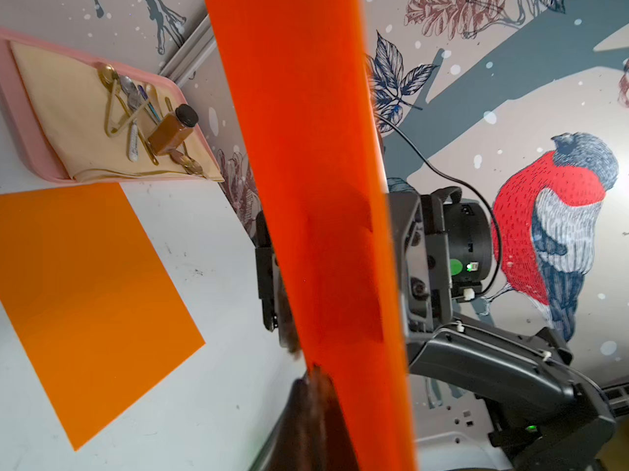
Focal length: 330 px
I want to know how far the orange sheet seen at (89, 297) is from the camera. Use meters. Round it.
0.43 meters
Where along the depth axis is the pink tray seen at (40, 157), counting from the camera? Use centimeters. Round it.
47 centimeters
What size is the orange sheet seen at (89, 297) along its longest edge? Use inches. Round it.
11 inches
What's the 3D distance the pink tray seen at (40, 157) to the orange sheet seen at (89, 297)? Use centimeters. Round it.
20 centimeters
